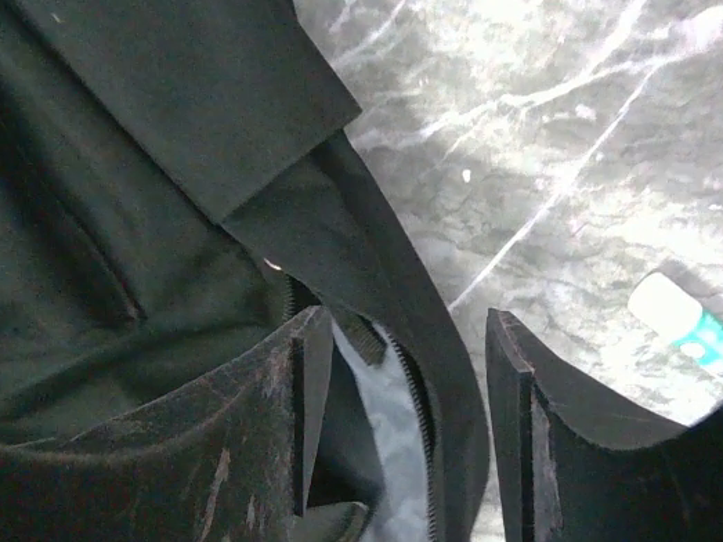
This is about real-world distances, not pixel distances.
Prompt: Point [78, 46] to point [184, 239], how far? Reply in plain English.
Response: About 81 millimetres.

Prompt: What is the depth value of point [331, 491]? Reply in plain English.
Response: Roughly 268 millimetres from the viewpoint.

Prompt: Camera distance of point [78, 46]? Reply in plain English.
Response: That's 204 millimetres.

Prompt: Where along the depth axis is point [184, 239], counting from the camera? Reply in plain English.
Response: Roughly 254 millimetres.

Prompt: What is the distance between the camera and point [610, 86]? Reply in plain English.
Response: It's 224 millimetres away.

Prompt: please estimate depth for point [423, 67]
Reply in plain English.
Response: About 241 millimetres.

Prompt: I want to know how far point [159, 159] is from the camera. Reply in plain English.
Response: It's 211 millimetres away.

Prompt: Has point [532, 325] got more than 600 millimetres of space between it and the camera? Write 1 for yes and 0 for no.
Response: 0

